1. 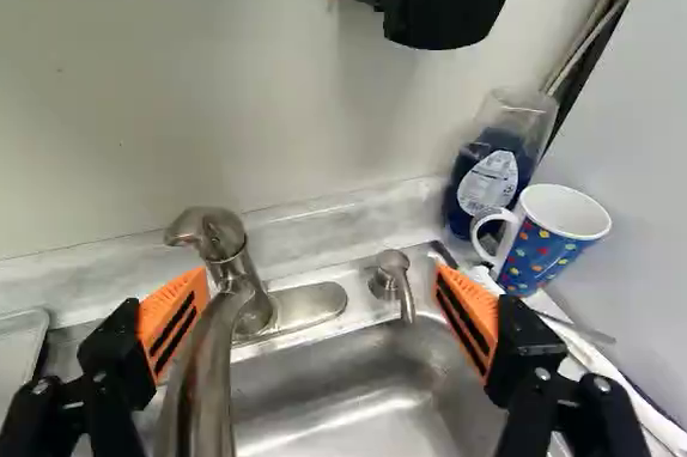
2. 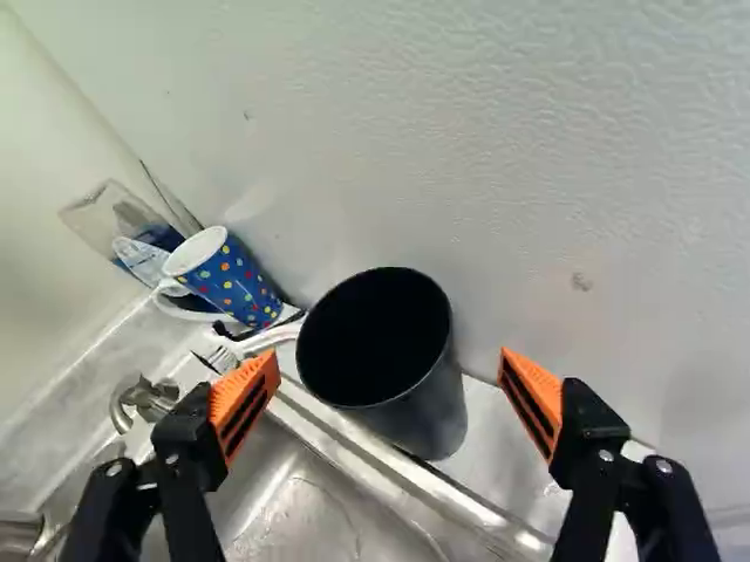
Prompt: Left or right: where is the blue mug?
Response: Left

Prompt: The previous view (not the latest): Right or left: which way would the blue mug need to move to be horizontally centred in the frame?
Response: Left

